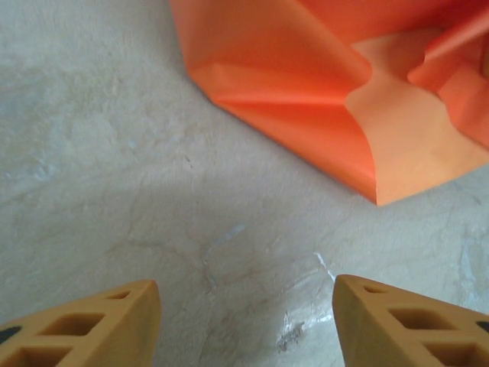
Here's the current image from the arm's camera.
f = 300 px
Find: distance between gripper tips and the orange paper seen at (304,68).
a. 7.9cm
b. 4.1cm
a.
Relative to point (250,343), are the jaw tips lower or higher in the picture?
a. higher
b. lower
a.
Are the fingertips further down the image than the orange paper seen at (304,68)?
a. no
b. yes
b.
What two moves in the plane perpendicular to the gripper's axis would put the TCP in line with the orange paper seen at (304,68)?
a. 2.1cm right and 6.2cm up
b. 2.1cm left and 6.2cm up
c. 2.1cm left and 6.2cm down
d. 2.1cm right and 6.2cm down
a.
